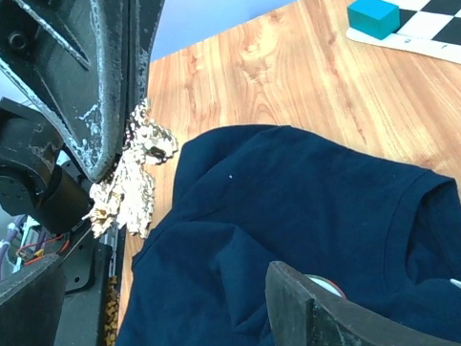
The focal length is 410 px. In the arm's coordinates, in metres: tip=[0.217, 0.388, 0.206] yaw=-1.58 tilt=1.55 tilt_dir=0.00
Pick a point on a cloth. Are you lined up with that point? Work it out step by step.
Cloth: pixel (286, 199)
Going straight down, the gripper lands at: (163, 266)
Error right in the image: about 0.032 m
Error up in the image: about 0.161 m
Image right, in the arm's axes = (cos(yaw), sin(yaw)) = (cos(-1.58), sin(-1.58)) = (-0.009, -1.000)
Image up, in the arm's axes = (-sin(yaw), cos(yaw)) = (1.000, -0.009)
Move = error right * image right + error up * image up = 0.032 * (-0.009, -1.000) + 0.161 * (1.000, -0.009) = (0.161, -0.033) m
Target = tip + move = (0.217, 0.388) + (0.161, -0.033) = (0.378, 0.355) m
Length of the move = sqrt(0.161^2 + (-0.033)^2) = 0.164 m
Lined up (within 0.02 m)? 0.164 >= 0.02, so no
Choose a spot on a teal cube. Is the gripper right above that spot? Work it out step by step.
Teal cube: pixel (373, 15)
Going straight down, the gripper lands at: (163, 266)
Error right in the image: about 0.159 m
Error up in the image: about 0.345 m
Image right, in the arm's axes = (cos(yaw), sin(yaw)) = (cos(-1.58), sin(-1.58)) = (-0.009, -1.000)
Image up, in the arm's axes = (-sin(yaw), cos(yaw)) = (1.000, -0.009)
Move = error right * image right + error up * image up = 0.159 * (-0.009, -1.000) + 0.345 * (1.000, -0.009) = (0.344, -0.162) m
Target = tip + move = (0.217, 0.388) + (0.344, -0.162) = (0.561, 0.226) m
Length of the move = sqrt(0.344^2 + (-0.162)^2) = 0.380 m
Lined up (within 0.02 m)? 0.380 >= 0.02, so no
